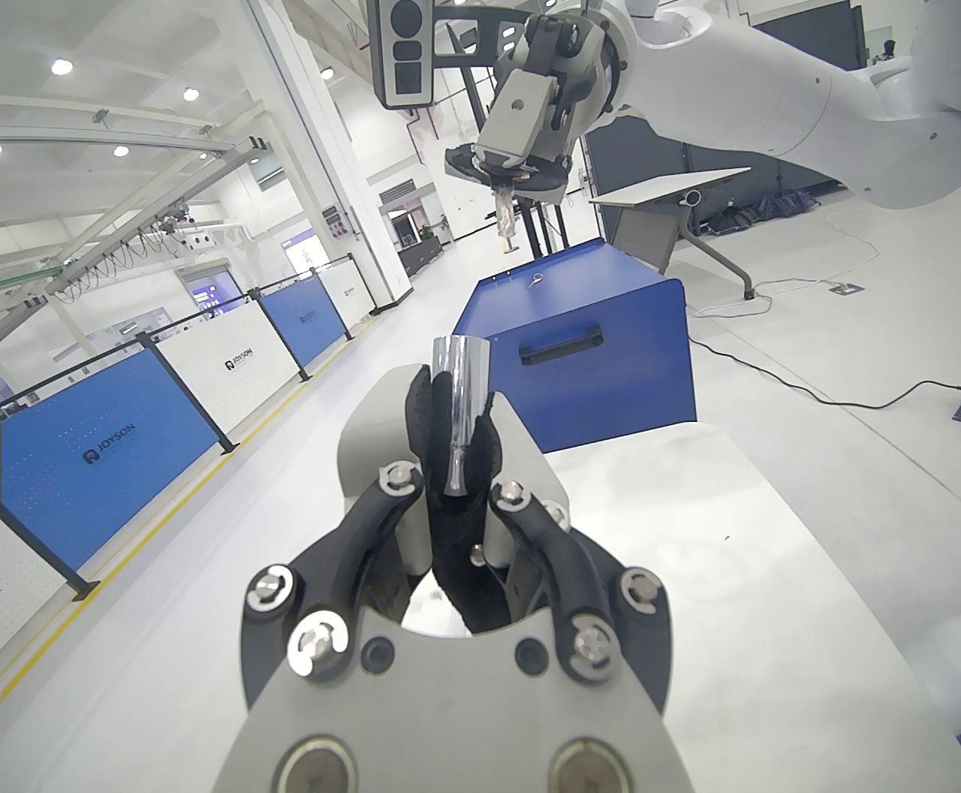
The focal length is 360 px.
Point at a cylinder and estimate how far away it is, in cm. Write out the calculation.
Position in the image: (462, 356)
Edges: (454, 495), (461, 336)
Size in pixels = sqrt((461 - 454)^2 + (495 - 336)^2) = 159 px
Real size: about 5.2 cm
Distance = focal length * real size / size in pixels = 360 * 5.2 / 159 = 11.8 cm
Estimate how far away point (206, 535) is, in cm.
205.9
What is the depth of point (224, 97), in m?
4.805
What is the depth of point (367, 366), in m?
3.976
